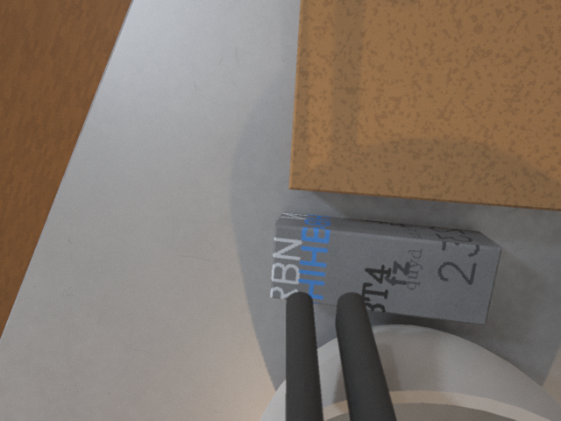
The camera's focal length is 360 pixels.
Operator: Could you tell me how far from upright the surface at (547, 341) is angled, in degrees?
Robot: 90 deg
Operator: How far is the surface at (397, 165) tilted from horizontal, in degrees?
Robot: 0 deg
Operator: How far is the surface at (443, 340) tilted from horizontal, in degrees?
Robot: 78 deg
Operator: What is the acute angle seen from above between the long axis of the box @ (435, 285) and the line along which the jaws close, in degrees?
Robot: 4 deg
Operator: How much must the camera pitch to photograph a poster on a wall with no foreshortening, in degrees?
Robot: 75 deg
